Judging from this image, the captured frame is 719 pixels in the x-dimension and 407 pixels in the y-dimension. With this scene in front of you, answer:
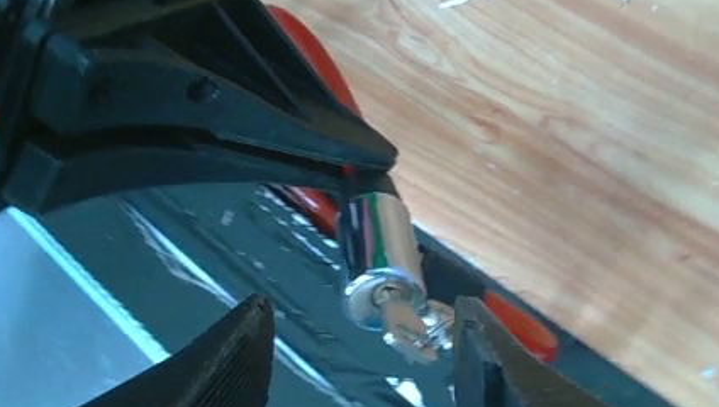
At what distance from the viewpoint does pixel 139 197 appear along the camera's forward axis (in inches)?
17.77

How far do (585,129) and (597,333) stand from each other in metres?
0.09

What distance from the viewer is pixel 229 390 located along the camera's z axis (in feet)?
0.34

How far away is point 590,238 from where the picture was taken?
12.30 inches

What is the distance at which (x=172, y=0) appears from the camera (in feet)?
0.71

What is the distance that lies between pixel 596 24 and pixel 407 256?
16.7 cm

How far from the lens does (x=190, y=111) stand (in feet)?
0.68

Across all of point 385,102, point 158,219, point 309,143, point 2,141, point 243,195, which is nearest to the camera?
point 2,141

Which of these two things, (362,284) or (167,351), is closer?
(362,284)

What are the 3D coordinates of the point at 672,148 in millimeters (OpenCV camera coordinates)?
(131, -23, 298)

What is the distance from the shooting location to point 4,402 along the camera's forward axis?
0.51 metres

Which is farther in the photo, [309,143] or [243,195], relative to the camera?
[243,195]

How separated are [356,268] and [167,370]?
0.11 meters

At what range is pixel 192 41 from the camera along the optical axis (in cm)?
23.2

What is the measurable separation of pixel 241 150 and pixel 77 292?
29.0 cm

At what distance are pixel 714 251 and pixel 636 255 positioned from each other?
0.03 m

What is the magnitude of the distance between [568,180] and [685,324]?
0.255 ft

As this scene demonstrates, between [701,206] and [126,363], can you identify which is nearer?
[701,206]

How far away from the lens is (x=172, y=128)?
8.56 inches

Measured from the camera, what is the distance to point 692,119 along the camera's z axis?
294 mm

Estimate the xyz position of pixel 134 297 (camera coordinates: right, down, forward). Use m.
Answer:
(-0.135, 0.057, 0.447)

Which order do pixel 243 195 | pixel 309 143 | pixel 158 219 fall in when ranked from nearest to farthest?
1. pixel 309 143
2. pixel 243 195
3. pixel 158 219

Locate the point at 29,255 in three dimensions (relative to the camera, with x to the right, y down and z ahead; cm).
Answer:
(-22.2, 3.5, 50.0)
